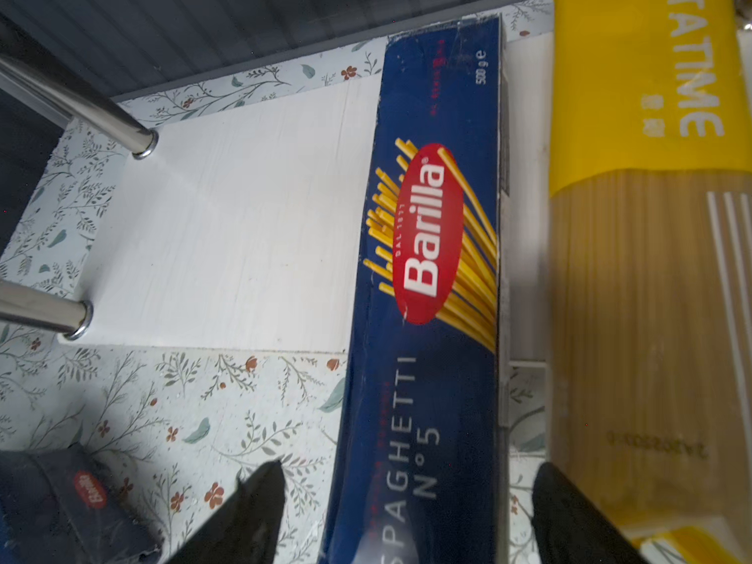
Sideways, where's the narrow box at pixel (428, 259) compared to the fingertips? Measure in inches.
Answer: Right by 0.4in
Work out where to send the fingers, relative to themselves, to reach the yellow bag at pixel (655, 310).
a) right by 3.6in; up by 1.1in; forward by 1.7in b) right by 3.6in; down by 1.1in; forward by 1.7in c) left by 3.6in; down by 1.1in; forward by 1.7in d) left by 3.6in; up by 1.1in; forward by 1.7in
Answer: a) right by 3.6in; up by 1.1in; forward by 1.7in
What forward distance along the gripper's pointing direction separates the fingertips from the narrow box?
a) 2.8in b) 1.8in c) 1.1in d) 0.7in
Answer: a) 2.8in
